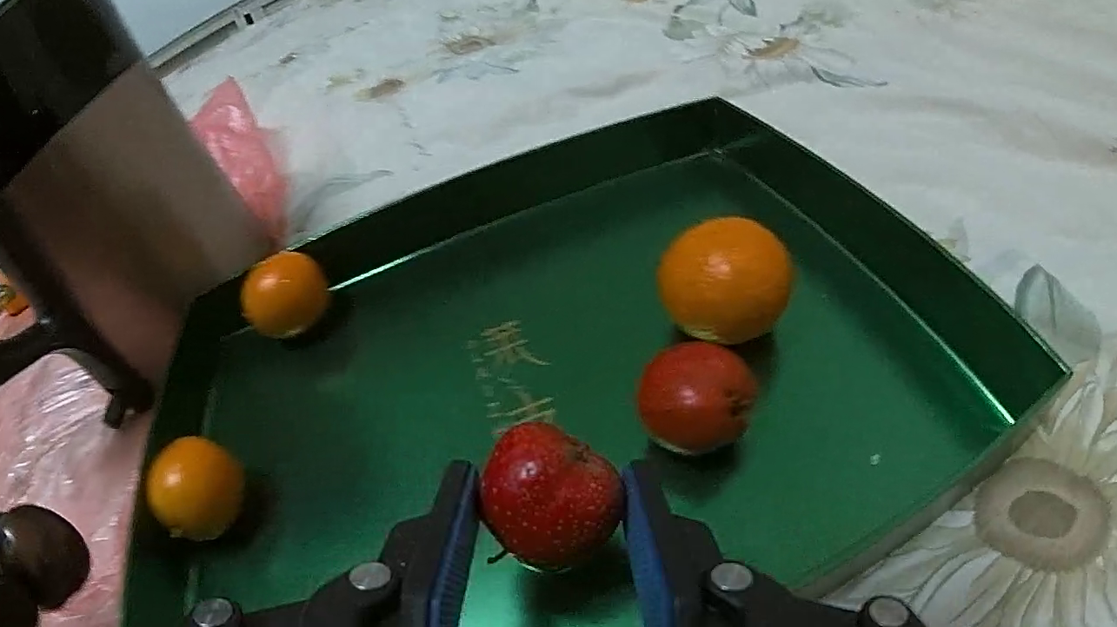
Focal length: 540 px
> Work out how far the largest orange located at (723, 277) is from the speckled red fruit located at (552, 507).
0.09 meters
> Quick check: the speckled red fruit wider than 0.041 meters? True or false?
false
> What's farther from the viewpoint: the largest orange or the speckled red fruit?
the largest orange
